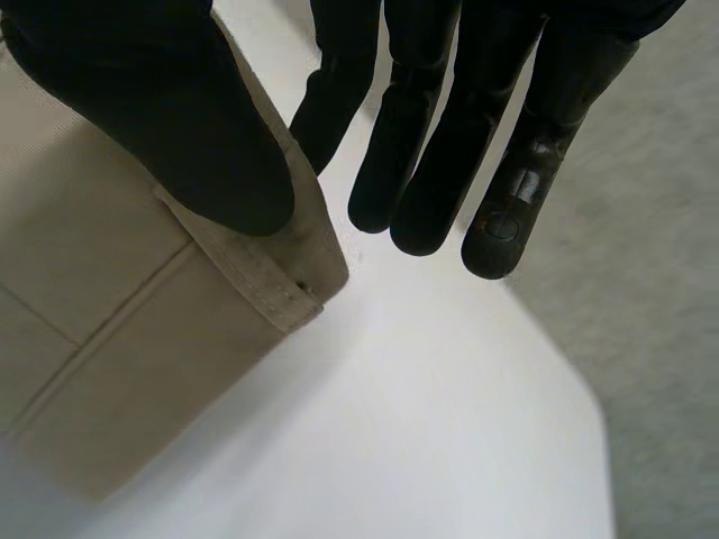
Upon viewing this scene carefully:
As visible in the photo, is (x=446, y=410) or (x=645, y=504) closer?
(x=446, y=410)

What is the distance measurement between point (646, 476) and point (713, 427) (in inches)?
5.08

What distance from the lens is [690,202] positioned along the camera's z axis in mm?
553

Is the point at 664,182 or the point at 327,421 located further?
the point at 664,182

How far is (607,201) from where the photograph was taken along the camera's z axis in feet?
1.95

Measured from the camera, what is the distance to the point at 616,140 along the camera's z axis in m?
0.57

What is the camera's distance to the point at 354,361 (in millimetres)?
328

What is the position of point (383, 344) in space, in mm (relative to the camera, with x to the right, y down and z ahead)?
(23, 65, 366)

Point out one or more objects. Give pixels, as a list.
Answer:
- waistband (258, 280)

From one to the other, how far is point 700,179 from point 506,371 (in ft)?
1.13

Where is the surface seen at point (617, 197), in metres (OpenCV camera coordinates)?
(0.350, -0.092, 0.587)

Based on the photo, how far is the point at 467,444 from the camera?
1.207 ft

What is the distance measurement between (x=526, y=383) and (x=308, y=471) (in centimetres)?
35.8

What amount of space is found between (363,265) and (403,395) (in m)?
0.13

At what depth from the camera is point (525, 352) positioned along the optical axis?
57.6 centimetres

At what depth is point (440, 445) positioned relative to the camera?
0.34m

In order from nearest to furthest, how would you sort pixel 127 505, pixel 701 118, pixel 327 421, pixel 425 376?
pixel 127 505 → pixel 327 421 → pixel 425 376 → pixel 701 118

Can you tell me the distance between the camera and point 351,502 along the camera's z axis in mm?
255
